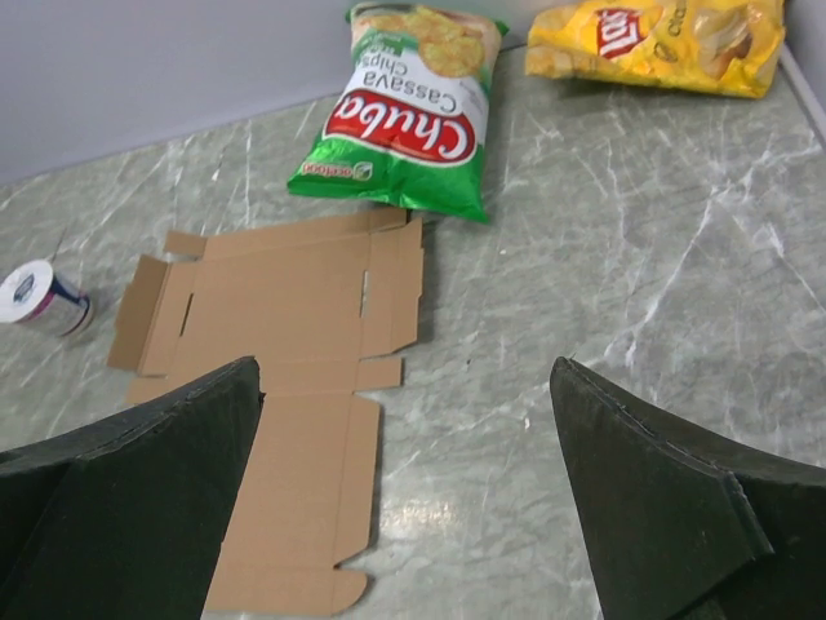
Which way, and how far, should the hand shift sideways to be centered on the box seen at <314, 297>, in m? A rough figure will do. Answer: 0.10 m to the left
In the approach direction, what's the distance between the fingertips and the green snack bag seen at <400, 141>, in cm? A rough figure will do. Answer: 30 cm
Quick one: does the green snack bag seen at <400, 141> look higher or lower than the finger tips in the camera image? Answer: Higher
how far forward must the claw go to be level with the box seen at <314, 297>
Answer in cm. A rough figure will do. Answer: 23 cm
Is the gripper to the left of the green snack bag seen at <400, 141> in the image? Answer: No
